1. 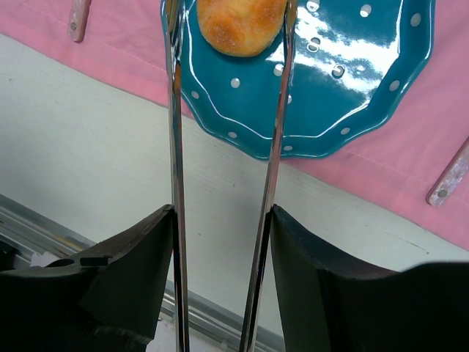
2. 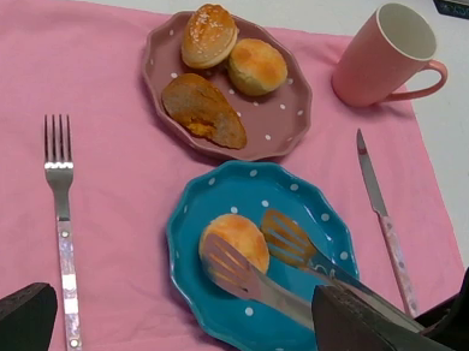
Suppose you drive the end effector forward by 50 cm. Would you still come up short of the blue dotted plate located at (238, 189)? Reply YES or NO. NO.
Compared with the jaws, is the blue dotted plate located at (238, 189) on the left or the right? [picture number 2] Right.
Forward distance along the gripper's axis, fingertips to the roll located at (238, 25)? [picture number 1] 12.3 cm.
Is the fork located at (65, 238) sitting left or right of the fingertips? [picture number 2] Left.
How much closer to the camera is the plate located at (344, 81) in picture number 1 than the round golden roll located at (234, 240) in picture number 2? 18.7 cm.
